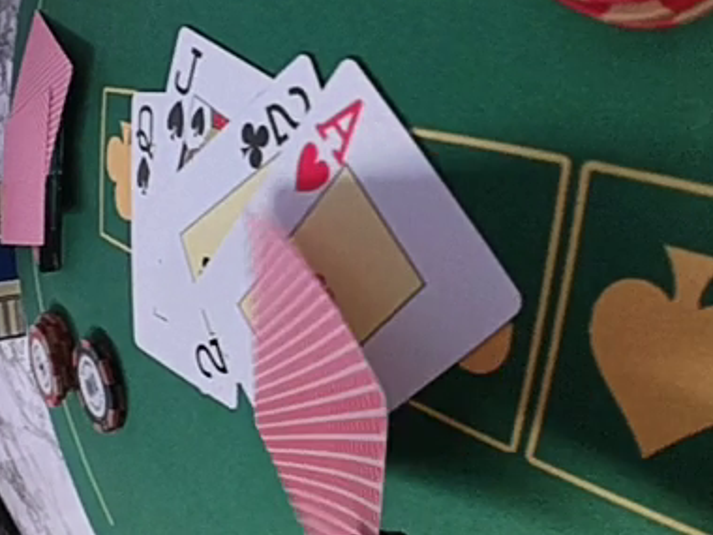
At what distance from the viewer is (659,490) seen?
0.096 m

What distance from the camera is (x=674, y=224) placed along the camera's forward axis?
89 mm

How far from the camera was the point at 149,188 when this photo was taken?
19.9 centimetres

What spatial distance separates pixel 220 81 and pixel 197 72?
0.039 ft

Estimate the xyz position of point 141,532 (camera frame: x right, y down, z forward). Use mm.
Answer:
(-93, 115, 255)

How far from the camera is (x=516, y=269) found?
0.111 meters

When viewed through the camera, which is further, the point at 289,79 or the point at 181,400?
the point at 181,400

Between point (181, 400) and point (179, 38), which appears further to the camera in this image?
point (181, 400)

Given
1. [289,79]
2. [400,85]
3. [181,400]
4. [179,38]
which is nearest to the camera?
[400,85]

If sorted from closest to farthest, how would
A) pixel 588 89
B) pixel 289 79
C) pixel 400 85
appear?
1. pixel 588 89
2. pixel 400 85
3. pixel 289 79

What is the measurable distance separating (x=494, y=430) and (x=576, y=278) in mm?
35

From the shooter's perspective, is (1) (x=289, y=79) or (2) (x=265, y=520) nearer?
(1) (x=289, y=79)

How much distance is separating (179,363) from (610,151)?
0.151 m

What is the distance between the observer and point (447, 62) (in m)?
0.114

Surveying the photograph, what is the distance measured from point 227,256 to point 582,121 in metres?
0.103

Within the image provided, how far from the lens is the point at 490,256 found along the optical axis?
11.4cm

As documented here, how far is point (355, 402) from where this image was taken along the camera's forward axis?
120mm

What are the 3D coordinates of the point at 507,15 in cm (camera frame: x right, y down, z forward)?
(2.6, -4.3, 10.4)

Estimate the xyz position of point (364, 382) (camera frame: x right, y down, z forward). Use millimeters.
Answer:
(2, 21, 118)

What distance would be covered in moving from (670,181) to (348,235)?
0.070 m

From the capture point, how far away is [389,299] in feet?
0.433

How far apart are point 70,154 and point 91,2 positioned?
0.207 ft

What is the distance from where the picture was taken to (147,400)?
0.225 m
